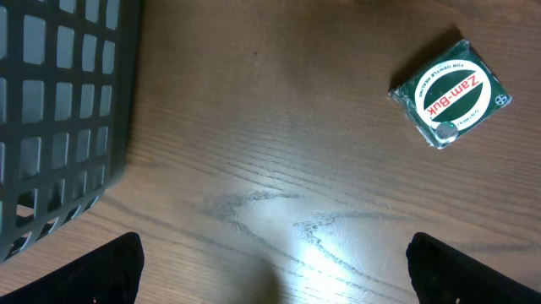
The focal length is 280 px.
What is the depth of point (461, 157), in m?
0.244
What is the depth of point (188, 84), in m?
0.276
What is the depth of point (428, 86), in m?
0.216
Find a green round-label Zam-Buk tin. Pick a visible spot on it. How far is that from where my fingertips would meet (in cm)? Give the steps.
Where the fingertips would meet: pixel (269, 249), depth ≈ 9.5 cm
Green round-label Zam-Buk tin: pixel (453, 94), depth ≈ 21.4 cm
Forward = object depth - fingertip depth = 21.4 - 9.5 = 11.9 cm
Right of the fingertips ≈ 14.3 cm
Down from the fingertips ≈ -8.0 cm
Straight-line distance = √(forward² + right² + down²) = √(11.9² + 14.3² + (-8.0)²) = 20.3 cm
